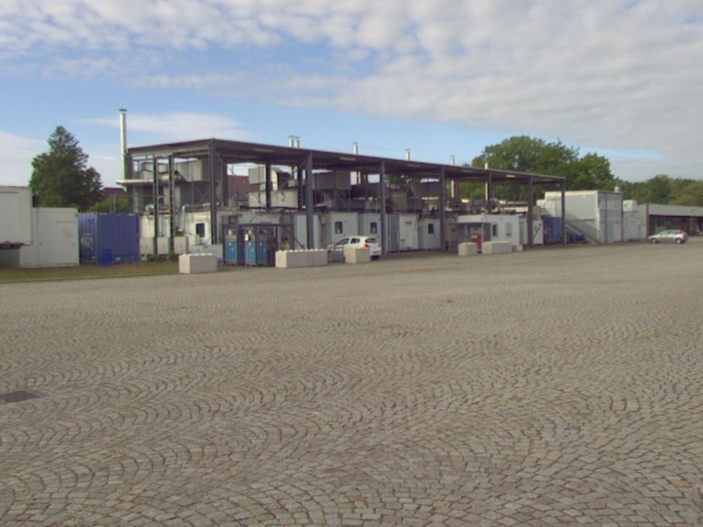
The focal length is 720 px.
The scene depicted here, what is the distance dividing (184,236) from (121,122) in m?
8.87

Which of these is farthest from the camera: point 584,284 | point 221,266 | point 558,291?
point 221,266

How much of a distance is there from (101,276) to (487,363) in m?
25.4

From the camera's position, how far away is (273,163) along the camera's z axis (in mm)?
47229

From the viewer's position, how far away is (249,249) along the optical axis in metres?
38.5

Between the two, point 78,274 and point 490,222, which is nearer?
point 78,274

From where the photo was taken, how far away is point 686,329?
10.8 meters

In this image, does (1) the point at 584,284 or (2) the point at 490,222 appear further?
(2) the point at 490,222

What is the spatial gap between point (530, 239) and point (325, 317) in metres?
58.6

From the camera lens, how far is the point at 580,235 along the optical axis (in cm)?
8095

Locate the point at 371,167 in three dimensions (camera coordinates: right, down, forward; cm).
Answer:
(141, -679, 5206)

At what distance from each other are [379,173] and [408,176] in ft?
27.3

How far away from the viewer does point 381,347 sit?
10.5 metres

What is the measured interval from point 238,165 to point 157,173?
5.56 metres

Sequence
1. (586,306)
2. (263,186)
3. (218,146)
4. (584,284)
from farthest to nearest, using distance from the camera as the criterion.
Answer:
(263,186)
(218,146)
(584,284)
(586,306)

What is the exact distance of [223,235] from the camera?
40.1 metres

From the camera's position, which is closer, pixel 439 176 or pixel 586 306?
pixel 586 306

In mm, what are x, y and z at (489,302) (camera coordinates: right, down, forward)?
(2897, 792, 15334)

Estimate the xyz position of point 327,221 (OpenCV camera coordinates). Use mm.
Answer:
(-1718, -2884, 50293)

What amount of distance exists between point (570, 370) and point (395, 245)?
156 feet

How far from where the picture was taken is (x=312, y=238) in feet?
149

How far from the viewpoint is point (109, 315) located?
1535 cm

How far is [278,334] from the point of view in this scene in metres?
11.9
